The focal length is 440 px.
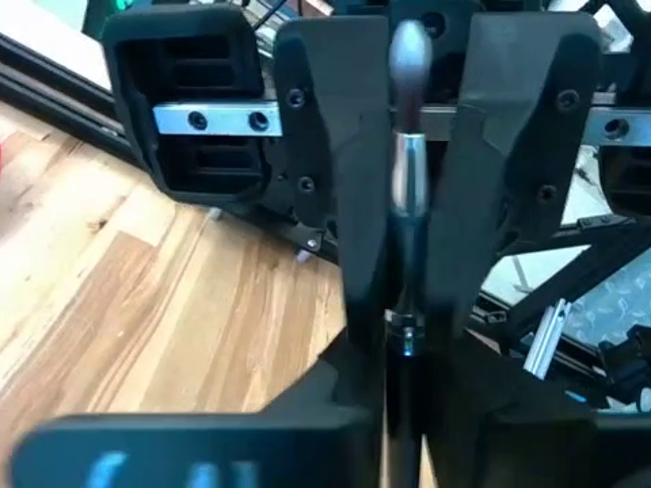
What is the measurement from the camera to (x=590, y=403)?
651 mm

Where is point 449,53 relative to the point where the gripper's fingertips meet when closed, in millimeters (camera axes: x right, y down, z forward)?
(17, -76, 18)

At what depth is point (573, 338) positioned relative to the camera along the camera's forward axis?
676 millimetres

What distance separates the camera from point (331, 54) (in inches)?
4.22

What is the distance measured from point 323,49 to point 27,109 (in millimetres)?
435

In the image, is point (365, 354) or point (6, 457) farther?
point (6, 457)

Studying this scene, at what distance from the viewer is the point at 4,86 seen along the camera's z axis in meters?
0.422

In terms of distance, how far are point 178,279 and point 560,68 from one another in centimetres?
36.1

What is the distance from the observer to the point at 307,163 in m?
0.127

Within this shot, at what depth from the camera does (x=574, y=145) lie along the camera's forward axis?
0.345 feet

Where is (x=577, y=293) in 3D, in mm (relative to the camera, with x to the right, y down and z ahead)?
(313, 62, 519)

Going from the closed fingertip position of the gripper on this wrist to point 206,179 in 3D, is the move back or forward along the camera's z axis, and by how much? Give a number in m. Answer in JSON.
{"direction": "forward", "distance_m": 0.055}

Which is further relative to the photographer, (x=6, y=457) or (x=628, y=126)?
(x=6, y=457)

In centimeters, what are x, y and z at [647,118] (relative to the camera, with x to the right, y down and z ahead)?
(8.6, -3.4, 11.0)

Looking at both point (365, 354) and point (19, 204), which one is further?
point (19, 204)

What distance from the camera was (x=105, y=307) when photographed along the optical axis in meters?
0.350

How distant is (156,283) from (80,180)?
0.125m

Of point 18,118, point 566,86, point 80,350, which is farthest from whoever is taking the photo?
point 18,118

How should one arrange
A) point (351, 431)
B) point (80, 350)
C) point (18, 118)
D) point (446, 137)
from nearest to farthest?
point (351, 431) < point (446, 137) < point (80, 350) < point (18, 118)

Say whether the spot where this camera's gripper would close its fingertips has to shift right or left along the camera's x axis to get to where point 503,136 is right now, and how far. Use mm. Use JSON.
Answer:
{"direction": "right", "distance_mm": 17}

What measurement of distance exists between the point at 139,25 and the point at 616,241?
1.691 feet

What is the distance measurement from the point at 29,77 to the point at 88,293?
9.97 inches

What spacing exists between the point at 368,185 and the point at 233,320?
1.113 feet

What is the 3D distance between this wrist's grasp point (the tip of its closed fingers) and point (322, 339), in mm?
339

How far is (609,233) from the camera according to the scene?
46.3cm

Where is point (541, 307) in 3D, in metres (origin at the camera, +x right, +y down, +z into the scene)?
(0.280, 0.081, 0.544)

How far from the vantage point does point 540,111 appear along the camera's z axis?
0.102 meters
